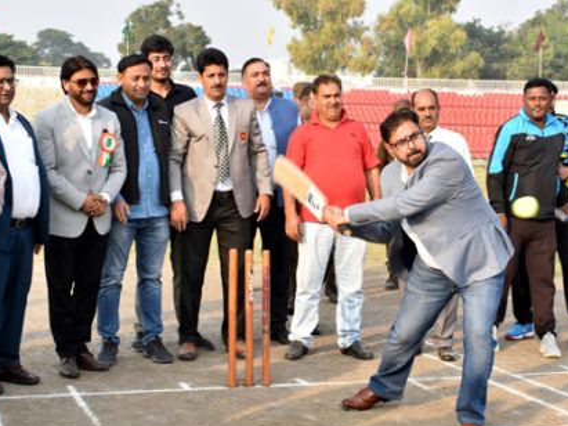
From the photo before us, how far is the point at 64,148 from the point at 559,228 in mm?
4218

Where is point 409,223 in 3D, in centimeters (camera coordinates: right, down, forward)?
(77, 6, 644)

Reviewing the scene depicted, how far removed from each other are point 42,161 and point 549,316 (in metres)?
4.18

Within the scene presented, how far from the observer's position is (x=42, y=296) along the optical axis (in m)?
10.8

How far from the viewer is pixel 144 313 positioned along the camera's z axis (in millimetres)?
8176

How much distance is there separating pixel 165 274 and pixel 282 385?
5328mm

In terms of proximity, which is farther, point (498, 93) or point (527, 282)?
point (498, 93)

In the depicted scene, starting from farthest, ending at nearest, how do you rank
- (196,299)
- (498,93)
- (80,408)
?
(498,93) > (196,299) > (80,408)

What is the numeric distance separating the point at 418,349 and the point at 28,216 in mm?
2748

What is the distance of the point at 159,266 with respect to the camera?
8266mm

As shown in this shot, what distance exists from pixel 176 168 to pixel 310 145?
109cm

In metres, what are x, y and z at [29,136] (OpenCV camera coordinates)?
(-1.76, -0.53, 7.38)

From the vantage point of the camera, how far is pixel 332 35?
67161 mm

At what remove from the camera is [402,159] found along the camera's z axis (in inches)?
250

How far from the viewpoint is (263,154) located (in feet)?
28.2

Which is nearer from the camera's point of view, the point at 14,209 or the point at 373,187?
the point at 14,209

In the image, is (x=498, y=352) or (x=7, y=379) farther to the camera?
(x=498, y=352)

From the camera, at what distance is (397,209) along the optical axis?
628 centimetres

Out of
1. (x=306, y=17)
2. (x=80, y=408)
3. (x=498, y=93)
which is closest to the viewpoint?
(x=80, y=408)

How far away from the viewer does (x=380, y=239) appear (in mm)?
6709

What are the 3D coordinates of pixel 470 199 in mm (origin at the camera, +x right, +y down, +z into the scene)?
(1118, -79, 6322)

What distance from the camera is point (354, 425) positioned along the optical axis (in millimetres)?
6357

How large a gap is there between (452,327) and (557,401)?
4.78 feet
